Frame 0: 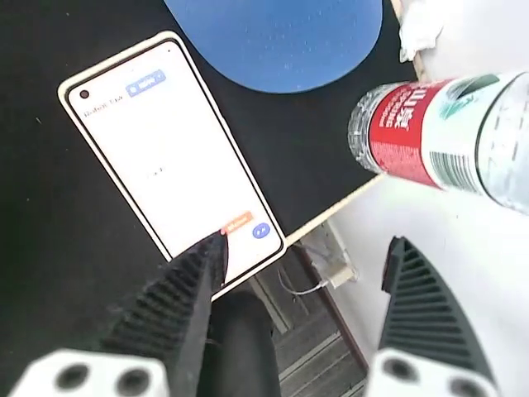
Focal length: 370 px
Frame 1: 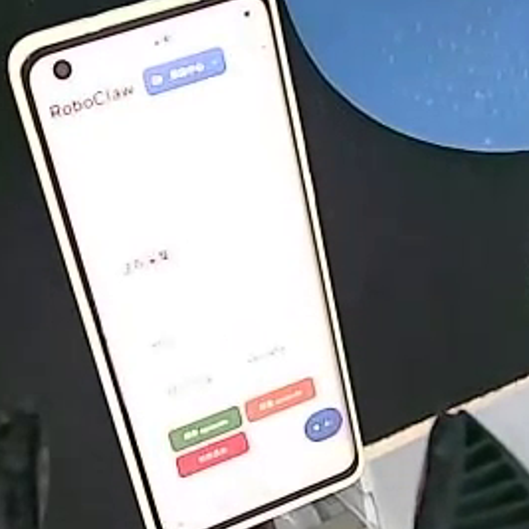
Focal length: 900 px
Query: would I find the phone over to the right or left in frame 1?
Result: Left
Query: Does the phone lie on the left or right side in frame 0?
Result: Left
